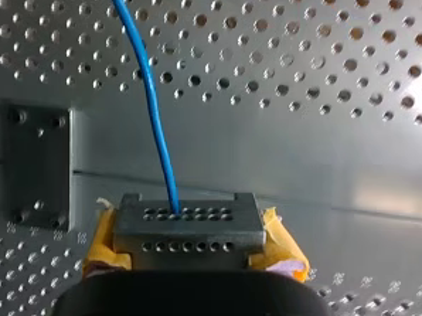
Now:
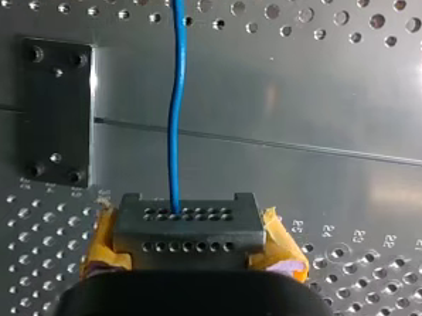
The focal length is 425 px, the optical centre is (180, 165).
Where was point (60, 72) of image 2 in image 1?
[41, 132]
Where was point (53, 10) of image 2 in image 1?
[34, 79]
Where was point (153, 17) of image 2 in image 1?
[122, 86]
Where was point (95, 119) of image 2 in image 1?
[74, 171]
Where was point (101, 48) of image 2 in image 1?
[78, 112]
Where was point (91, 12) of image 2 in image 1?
[68, 81]
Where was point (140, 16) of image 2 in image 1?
[112, 85]
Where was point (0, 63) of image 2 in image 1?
out of view
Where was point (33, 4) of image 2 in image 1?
[16, 74]
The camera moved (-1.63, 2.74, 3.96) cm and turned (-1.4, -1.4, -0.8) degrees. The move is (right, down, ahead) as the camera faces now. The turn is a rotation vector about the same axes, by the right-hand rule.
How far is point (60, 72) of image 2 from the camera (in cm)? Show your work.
Match in image 1: (41, 132)
Lens distortion: small
With the camera's turn undone = (41, 132) rotated by (1.4, 1.4, 0.8) degrees = (53, 120)
Disparity in y = 120 - 72 = 48 px
Pixels from centre = 120 - 165 = -45 px
Depth = (focal length * move down - pixels from centre * move ahead) / disparity = (425 * 2.74 - (-45) * 3.96) / 48 = (1164.5 - (-178.2)) / 48 = 1342.7 / 48 = 28.0 cm
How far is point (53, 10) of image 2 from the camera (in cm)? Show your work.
Match in image 1: (34, 79)
Lens distortion: small
With the camera's turn undone = (34, 79) rotated by (1.4, 1.4, 0.8) degrees = (46, 67)
Disparity in y = 67 - 10 = 57 px
Pixels from centre = 67 - 165 = -98 px
Depth = (focal length * move down - pixels from centre * move ahead) / disparity = (425 * 2.74 - (-98) * 3.96) / 57 = (1164.5 - (-388.08)) / 57 = 1552.58 / 57 = 27.2 cm
